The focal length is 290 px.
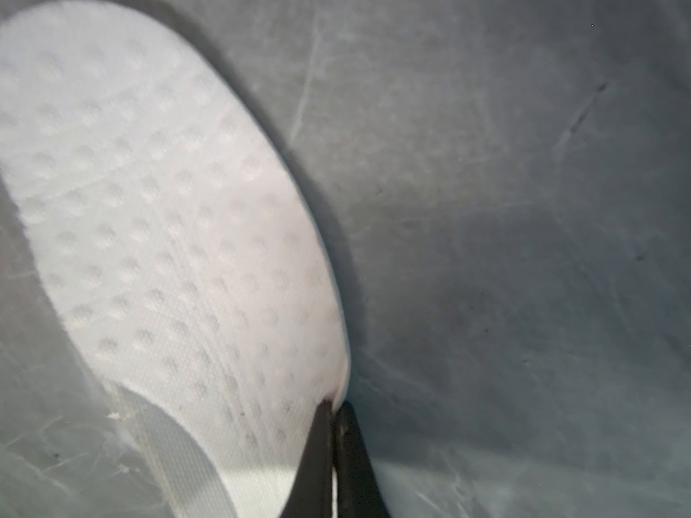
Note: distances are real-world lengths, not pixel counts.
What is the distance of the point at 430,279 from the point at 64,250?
4.48 inches

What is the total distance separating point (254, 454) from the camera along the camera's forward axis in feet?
0.327

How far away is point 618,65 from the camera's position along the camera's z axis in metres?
0.075

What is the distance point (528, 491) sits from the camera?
103 millimetres

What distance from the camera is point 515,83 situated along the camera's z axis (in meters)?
0.077

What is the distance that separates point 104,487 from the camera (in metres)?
0.116

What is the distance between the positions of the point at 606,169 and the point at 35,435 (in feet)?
0.708

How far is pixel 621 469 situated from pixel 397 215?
0.107 meters

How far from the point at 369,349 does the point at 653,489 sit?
10.1cm

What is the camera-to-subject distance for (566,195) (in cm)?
8.3

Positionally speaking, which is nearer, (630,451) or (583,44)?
(583,44)

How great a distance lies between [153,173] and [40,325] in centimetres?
7.5

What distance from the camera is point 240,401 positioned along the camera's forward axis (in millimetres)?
95

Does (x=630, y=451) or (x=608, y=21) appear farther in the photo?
(x=630, y=451)

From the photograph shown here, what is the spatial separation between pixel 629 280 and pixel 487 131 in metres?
0.058

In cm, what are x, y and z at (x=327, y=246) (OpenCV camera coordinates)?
(-0.6, -0.4, 8.8)

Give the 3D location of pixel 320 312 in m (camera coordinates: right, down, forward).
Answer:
(-0.008, 0.015, 0.087)

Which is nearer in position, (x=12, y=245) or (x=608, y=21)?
(x=608, y=21)

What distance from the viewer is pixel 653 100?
77 mm

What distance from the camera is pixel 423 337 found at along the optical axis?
95mm

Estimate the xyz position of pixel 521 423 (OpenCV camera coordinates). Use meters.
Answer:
(0.058, 0.051, 0.099)
